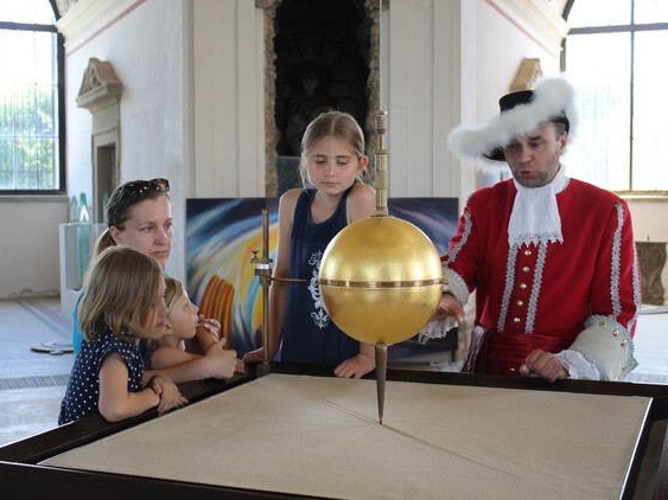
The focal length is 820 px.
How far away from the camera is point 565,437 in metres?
1.57

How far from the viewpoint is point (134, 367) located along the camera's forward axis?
1923 mm

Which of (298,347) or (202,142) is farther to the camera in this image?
(202,142)

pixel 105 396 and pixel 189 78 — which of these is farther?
pixel 189 78

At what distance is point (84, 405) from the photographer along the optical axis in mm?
1903

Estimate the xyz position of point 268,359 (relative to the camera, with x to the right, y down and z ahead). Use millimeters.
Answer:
(-173, 291, 2179)

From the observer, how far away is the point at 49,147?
42.4 ft

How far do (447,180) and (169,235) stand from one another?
4703mm

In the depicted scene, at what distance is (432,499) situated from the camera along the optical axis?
1238 mm

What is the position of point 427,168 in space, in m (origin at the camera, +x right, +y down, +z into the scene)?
(0.81, -0.70, 7.06)

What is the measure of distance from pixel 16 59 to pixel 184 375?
12.0 meters

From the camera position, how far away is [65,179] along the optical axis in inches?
508

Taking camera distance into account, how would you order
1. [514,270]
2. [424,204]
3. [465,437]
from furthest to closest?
[424,204]
[514,270]
[465,437]

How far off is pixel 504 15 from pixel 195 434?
9.04 m

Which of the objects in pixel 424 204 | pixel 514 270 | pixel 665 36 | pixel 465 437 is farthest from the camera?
pixel 665 36

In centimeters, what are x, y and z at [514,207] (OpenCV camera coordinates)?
(58, -13, 262)

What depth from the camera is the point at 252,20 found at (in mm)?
7085

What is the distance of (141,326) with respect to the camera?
2008 mm

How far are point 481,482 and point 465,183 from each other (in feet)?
20.4

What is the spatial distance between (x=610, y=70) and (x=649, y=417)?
12.7m

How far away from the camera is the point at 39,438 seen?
1497mm

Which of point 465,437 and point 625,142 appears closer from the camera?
point 465,437

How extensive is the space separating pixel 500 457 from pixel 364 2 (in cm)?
687
